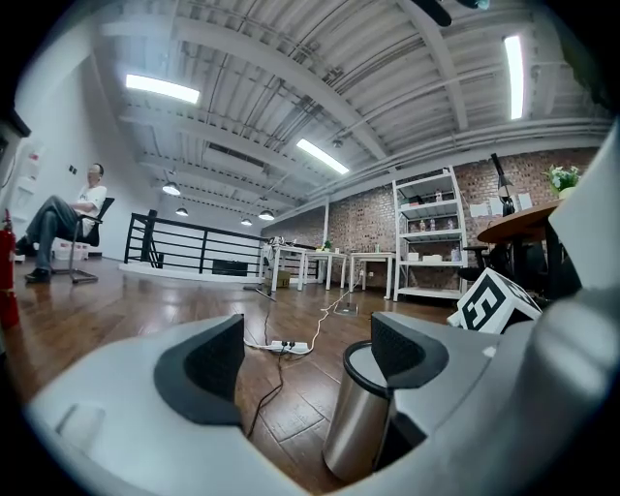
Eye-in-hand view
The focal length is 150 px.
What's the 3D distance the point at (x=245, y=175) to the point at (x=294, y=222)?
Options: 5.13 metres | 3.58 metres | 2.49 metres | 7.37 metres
2.49 metres
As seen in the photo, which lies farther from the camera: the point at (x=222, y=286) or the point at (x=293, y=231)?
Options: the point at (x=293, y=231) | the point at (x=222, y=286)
the point at (x=293, y=231)
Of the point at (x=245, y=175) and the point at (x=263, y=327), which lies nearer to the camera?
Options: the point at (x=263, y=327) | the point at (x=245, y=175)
the point at (x=263, y=327)
